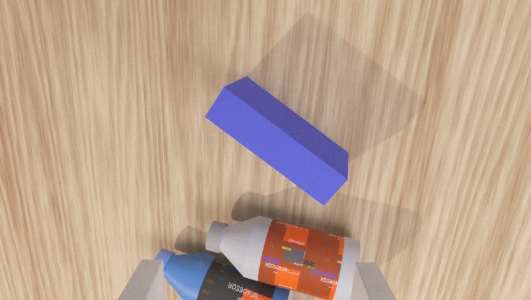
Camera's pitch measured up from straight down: 23°
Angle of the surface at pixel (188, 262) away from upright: 16°
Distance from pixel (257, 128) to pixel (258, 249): 11.7 cm
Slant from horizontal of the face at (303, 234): 84°
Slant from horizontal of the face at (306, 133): 90°
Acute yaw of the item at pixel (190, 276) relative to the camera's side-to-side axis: 16°
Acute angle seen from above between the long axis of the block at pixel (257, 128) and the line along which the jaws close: 34°
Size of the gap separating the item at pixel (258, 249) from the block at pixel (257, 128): 4.9 cm
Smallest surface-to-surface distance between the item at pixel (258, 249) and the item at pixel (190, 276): 1.1 cm
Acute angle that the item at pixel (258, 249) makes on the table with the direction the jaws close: 7°
